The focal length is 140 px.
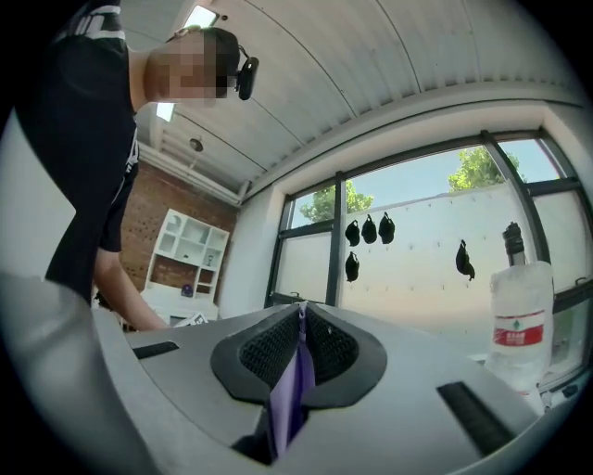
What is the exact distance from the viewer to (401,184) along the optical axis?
1.131m

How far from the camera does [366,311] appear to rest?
988mm

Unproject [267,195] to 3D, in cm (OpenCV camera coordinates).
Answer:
(-56.9, -64.3, 208.0)

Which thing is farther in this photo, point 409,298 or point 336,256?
point 336,256

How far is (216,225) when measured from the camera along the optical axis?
91.37 inches

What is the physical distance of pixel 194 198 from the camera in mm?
2045

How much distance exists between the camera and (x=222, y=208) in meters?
2.451

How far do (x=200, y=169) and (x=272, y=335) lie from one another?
3.058 meters

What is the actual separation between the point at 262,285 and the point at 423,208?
6.152 ft

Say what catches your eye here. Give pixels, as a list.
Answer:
- purple cloth (293, 384)

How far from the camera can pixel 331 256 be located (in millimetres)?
1275

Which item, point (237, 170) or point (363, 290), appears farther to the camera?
point (237, 170)

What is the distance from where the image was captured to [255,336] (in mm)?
60

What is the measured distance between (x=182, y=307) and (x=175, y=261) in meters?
0.785

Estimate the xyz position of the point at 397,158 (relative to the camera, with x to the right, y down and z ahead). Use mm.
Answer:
(959, -813, 1180)

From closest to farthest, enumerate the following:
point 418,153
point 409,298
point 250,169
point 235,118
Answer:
point 409,298 < point 418,153 < point 235,118 < point 250,169

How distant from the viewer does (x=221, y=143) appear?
161.0 cm

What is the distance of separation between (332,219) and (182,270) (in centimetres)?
233.4
